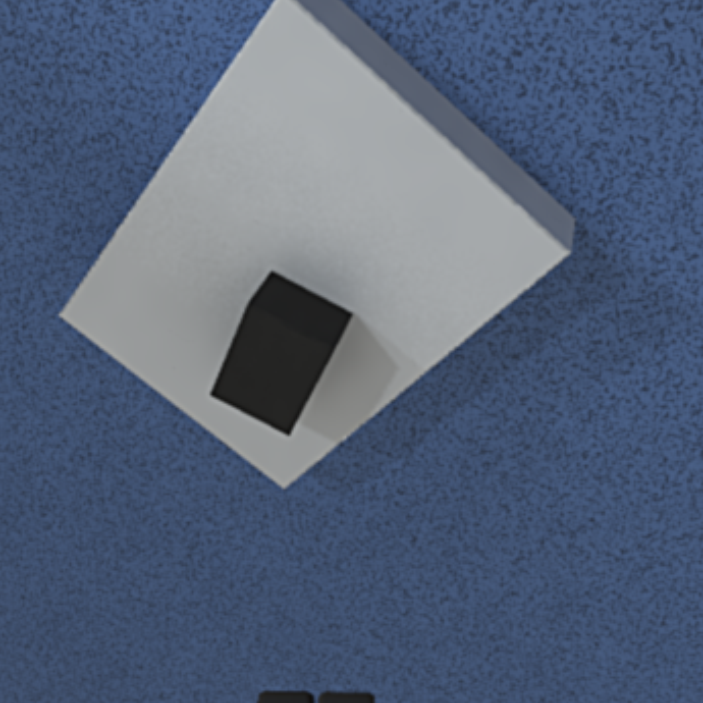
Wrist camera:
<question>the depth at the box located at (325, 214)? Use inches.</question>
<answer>About 10.8 inches.</answer>
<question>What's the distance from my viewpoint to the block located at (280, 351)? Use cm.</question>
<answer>About 28.1 centimeters.</answer>
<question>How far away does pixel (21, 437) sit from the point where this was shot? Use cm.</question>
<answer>About 42.6 centimeters.</answer>
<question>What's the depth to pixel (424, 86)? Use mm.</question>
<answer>About 262 millimeters.</answer>
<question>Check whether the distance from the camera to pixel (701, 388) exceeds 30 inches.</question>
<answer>No.</answer>
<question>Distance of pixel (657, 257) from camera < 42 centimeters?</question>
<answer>Yes.</answer>
